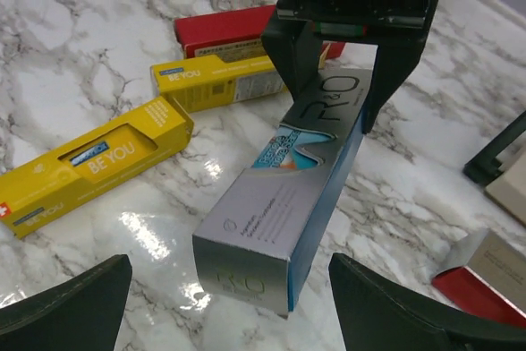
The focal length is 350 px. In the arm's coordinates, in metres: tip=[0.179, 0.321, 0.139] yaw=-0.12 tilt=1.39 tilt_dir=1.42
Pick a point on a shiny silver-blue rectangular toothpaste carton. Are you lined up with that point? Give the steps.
Shiny silver-blue rectangular toothpaste carton: at (311, 153)
Where the gripper would land if lowered straight down: (225, 273)
Gap right in the image ≈ 0.046 m
Gap up in the image ≈ 0.068 m
Image right, in the arm's axes = (cos(yaw), sin(yaw)) = (cos(-0.12), sin(-0.12)) = (0.993, -0.120)
Image up, in the arm's axes = (-sin(yaw), cos(yaw)) = (0.120, 0.993)
Move = gap right × image right + gap up × image up = 0.046 × (0.993, -0.120) + 0.068 × (0.120, 0.993) = (0.054, 0.062) m
New position = tip + move = (0.179, 0.321) + (0.054, 0.062) = (0.233, 0.383) m
Length of the move = √(0.054² + 0.062²) = 0.082 m
Lined up (within 0.02 m)? 0.082 ≥ 0.02, so no
